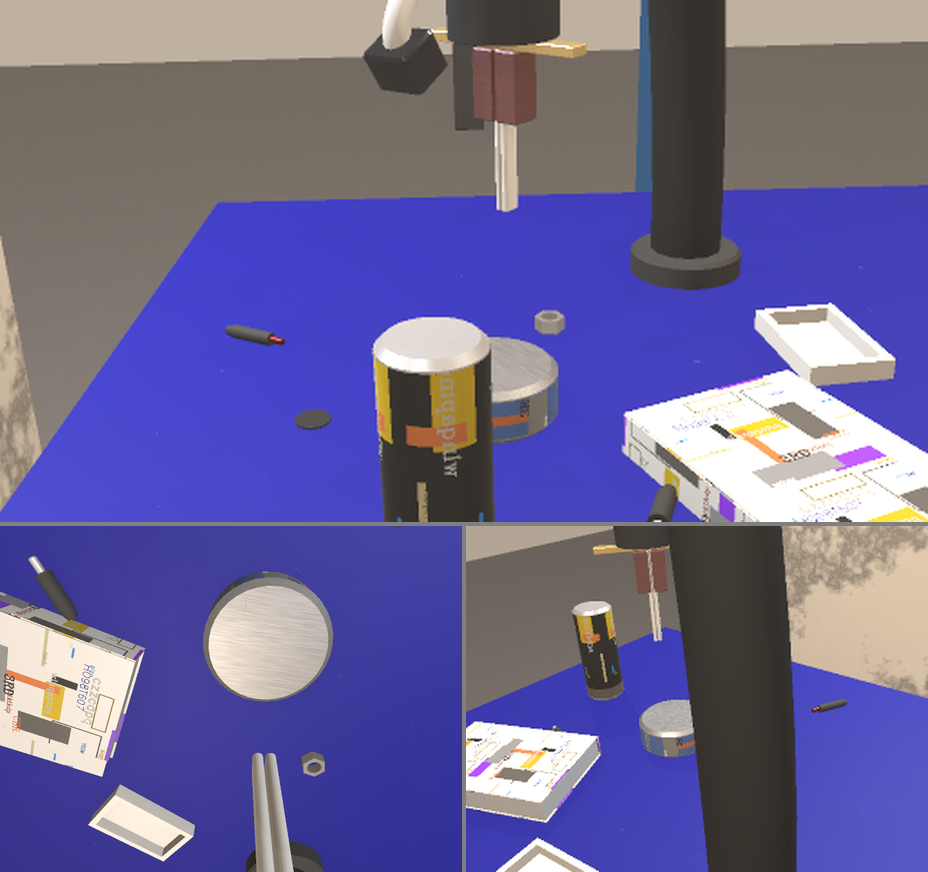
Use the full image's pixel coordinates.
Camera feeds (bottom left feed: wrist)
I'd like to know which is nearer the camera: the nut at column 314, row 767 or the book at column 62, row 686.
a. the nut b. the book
b.
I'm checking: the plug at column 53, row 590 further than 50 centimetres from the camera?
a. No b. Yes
a.
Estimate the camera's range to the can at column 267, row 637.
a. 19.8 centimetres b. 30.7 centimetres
a.
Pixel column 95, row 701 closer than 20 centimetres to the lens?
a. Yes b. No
b.
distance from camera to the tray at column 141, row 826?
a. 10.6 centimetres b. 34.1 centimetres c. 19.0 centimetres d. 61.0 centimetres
b.
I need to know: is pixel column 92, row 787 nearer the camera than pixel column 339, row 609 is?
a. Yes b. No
b.
